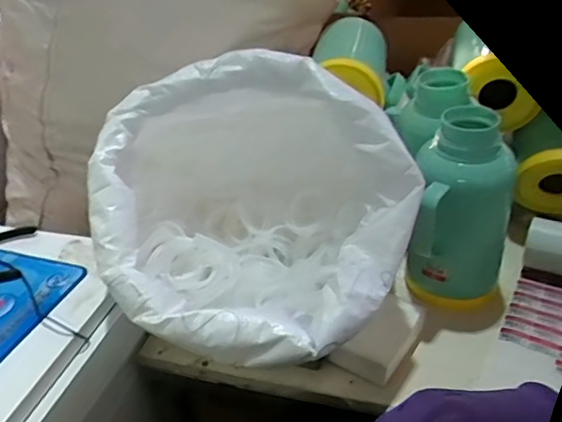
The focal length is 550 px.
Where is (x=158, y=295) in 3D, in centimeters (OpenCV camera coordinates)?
(-12.5, 8.7, 56.0)

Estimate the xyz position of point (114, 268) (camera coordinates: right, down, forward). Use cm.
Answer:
(-17.3, 6.0, 56.7)

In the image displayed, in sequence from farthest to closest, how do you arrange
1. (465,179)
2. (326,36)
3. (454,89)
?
1. (326,36)
2. (454,89)
3. (465,179)

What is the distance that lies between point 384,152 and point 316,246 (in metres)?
0.171

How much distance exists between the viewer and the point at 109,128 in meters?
0.630

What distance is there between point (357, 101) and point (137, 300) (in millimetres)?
326

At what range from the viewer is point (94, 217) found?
0.595 metres

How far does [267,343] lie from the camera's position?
546 mm

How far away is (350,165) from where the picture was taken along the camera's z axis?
25.40 inches

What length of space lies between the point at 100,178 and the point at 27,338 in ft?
0.679

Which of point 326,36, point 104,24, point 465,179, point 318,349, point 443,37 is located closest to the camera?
point 318,349

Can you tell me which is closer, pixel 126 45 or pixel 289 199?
pixel 289 199

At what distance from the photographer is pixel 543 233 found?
2.566 feet

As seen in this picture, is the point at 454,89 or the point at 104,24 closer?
the point at 454,89

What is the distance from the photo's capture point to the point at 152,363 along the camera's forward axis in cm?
73.0

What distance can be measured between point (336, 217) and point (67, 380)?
1.215 feet

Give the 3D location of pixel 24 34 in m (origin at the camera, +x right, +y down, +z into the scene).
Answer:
(-0.434, -0.299, 0.925)

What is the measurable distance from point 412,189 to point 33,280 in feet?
1.631

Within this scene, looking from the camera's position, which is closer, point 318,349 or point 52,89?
point 318,349

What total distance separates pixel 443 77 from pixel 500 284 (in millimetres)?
319

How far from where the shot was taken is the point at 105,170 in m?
0.600

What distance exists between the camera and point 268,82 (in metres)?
0.659

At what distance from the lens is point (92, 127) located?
967 millimetres
